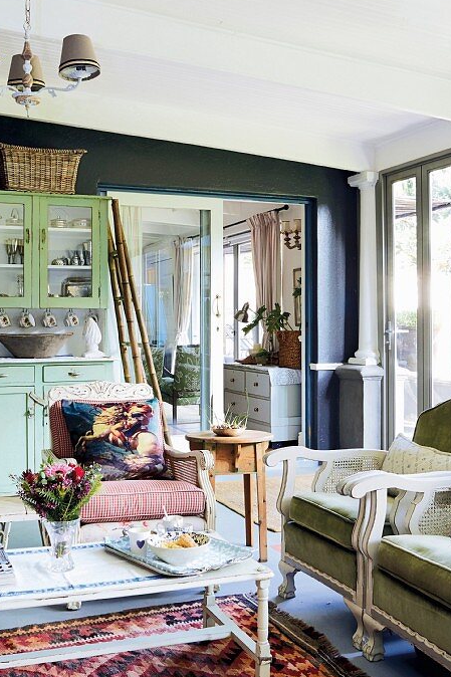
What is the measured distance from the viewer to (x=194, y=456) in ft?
13.3

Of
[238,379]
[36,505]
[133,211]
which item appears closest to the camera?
[36,505]

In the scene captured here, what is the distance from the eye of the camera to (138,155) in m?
6.41

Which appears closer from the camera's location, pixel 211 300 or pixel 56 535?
pixel 56 535

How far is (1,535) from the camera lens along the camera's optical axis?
11.4 feet

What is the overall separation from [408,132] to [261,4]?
260 cm

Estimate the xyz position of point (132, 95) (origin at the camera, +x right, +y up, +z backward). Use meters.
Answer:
(-0.70, 1.82, -5.90)

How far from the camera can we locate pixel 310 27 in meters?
4.53

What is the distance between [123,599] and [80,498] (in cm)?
100

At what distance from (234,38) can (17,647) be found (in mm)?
3572

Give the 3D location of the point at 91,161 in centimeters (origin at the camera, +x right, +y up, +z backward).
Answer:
(-106, 141, -625)

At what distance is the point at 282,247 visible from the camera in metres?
9.02

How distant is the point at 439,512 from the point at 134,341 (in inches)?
129

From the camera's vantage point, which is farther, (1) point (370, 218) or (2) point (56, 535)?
(1) point (370, 218)

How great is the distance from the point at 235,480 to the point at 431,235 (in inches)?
101

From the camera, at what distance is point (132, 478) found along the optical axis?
162 inches

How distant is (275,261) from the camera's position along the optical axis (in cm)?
910

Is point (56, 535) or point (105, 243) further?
point (105, 243)

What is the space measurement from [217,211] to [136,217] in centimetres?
75

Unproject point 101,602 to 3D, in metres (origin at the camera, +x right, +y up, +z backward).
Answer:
(-0.57, -1.21, -3.64)

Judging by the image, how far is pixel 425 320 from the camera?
6366mm

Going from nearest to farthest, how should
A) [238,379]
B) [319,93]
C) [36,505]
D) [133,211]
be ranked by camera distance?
[36,505], [319,93], [133,211], [238,379]

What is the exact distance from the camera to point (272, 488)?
19.8 ft
